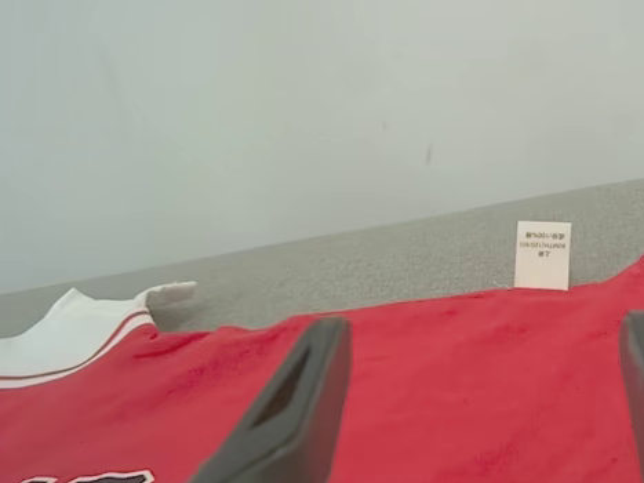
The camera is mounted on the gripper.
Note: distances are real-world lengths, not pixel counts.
how far apart pixel (291, 435) and pixel (626, 284)
Roughly is fine. Reply in plain English. -> Around 0.24m, point to point.
How far is pixel (578, 151) from me, looking through this camera? Roughly is fine. Reply in plain English. -> Pixel (578, 151) sits about 0.60m away.
From the camera's point of view, is pixel (524, 43) or pixel (251, 104) farther away? Reply in plain English. -> Pixel (251, 104) is deeper.
Is pixel (459, 83) in front of pixel (291, 435), as seen from the camera? Answer yes or no. -> no
Guess how far pixel (243, 238) is from the lens. Roughly is fine. Reply in plain English. -> Roughly 0.73m.
